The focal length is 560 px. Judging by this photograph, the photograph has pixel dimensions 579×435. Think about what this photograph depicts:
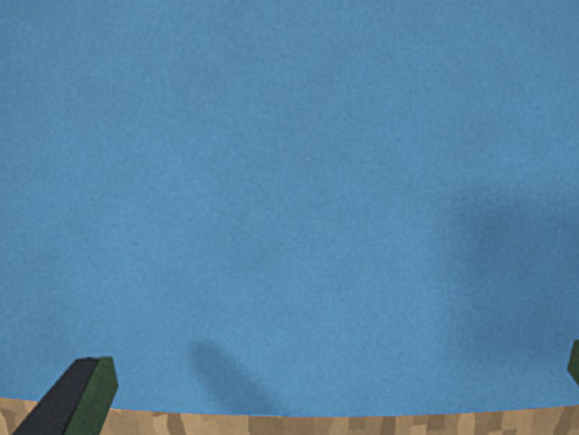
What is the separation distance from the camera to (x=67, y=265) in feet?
0.38

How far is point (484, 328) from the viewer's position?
118mm

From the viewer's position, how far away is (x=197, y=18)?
3.95 inches

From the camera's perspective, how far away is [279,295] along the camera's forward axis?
117 millimetres

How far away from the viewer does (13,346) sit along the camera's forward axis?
0.12 m

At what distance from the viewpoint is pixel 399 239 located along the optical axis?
4.43 inches

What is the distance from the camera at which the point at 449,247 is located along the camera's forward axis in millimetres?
113

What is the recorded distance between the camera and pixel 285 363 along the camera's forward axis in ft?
0.40
